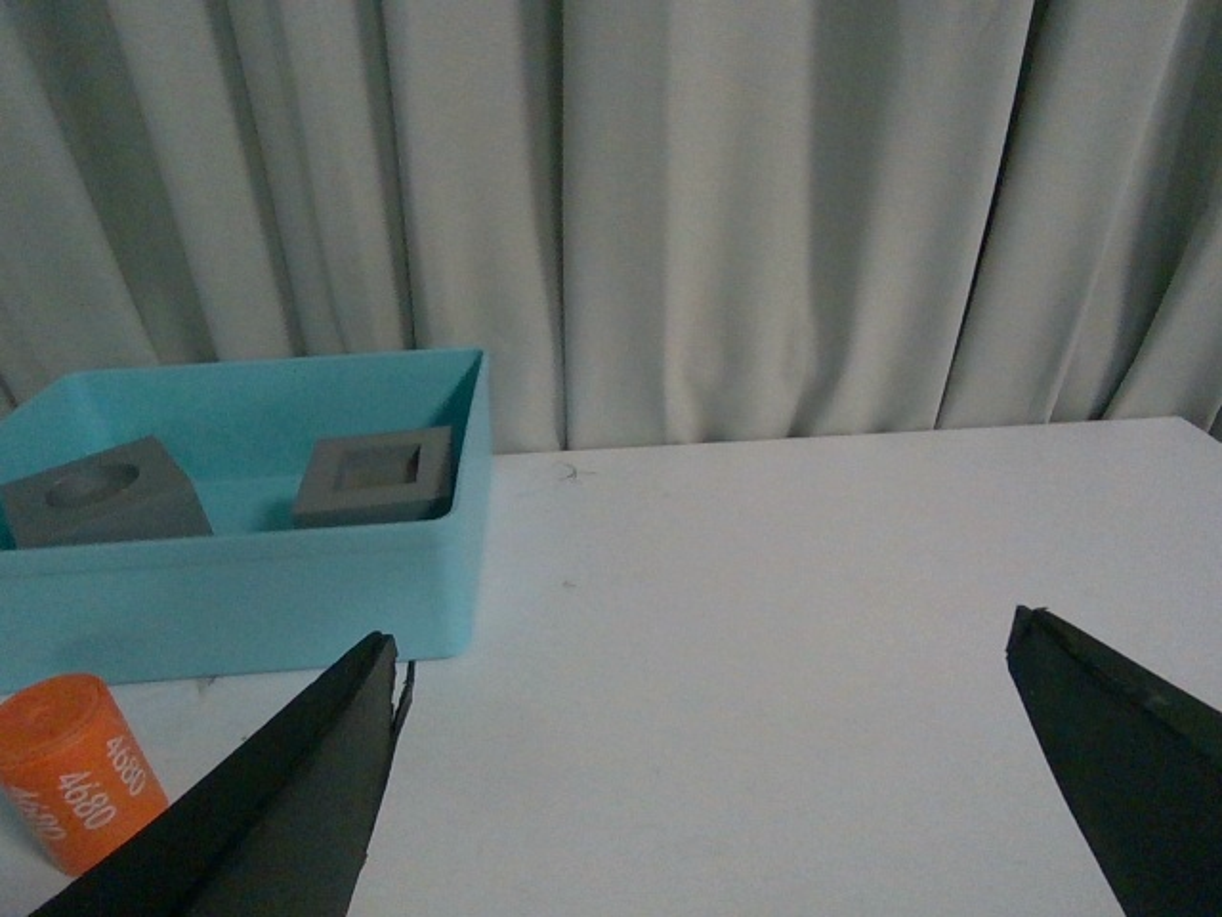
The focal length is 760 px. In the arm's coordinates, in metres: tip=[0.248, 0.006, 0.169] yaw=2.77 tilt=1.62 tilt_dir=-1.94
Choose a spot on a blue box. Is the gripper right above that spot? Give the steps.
Blue box: at (396, 568)
Spot straight below the gripper: below the picture
Offset right in the picture ≈ -0.127 m
Offset up in the picture ≈ 0.247 m
Picture right, in the arm's axes = (cos(yaw), sin(yaw)) = (cos(2.77), sin(2.77)) = (-0.932, 0.363)
Picture up, in the arm's axes = (-sin(yaw), cos(yaw)) = (-0.363, -0.932)
Move = offset right * picture right + offset up * picture up = -0.127 * (-0.932, 0.363) + 0.247 * (-0.363, -0.932) = (0.029, -0.276) m
Target = tip + move = (0.248, 0.006) + (0.029, -0.276) = (0.277, -0.270) m
Distance to move = sqrt(0.029^2 + (-0.276)^2) = 0.278 m
Lined up (within 0.02 m)? 0.278 >= 0.02, so no
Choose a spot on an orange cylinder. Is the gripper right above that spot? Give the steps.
Orange cylinder: at (79, 778)
Spot straight below the gripper: below the picture
Offset right in the picture ≈ -0.232 m
Offset up in the picture ≈ 0.134 m
Picture right, in the arm's axes = (cos(yaw), sin(yaw)) = (cos(2.77), sin(2.77)) = (-0.932, 0.363)
Picture up, in the arm's axes = (-sin(yaw), cos(yaw)) = (-0.363, -0.932)
Move = offset right * picture right + offset up * picture up = -0.232 * (-0.932, 0.363) + 0.134 * (-0.363, -0.932) = (0.168, -0.209) m
Target = tip + move = (0.248, 0.006) + (0.168, -0.209) = (0.416, -0.203) m
Distance to move = sqrt(0.168^2 + (-0.209)^2) = 0.268 m
Lined up (within 0.02 m)? 0.268 >= 0.02, so no
